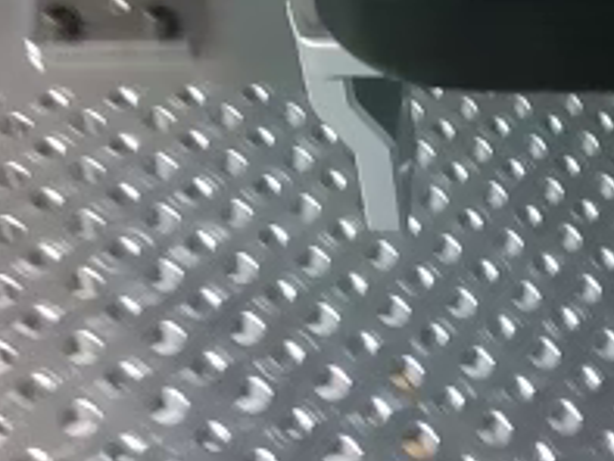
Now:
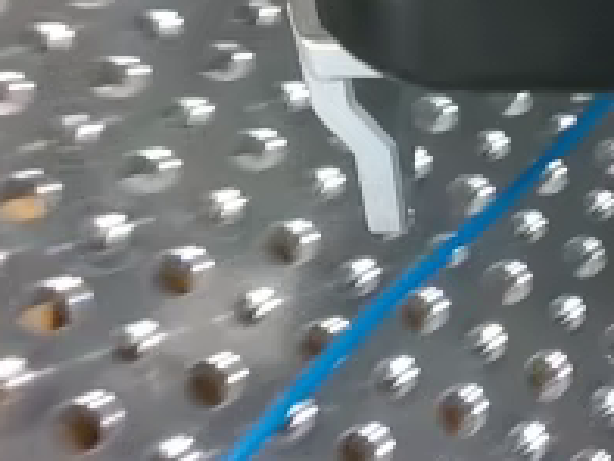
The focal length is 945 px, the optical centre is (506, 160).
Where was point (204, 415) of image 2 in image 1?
out of view
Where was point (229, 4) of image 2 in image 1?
out of view
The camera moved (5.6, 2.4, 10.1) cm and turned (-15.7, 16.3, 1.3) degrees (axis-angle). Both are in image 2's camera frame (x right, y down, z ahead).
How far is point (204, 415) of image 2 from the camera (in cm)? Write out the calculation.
In image 1: out of view, so can't triangulate
Depth by eye ≈ 15.6 cm
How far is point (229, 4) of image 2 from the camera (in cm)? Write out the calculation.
In image 1: out of view, so can't triangulate
Depth by eye ≈ 19.5 cm
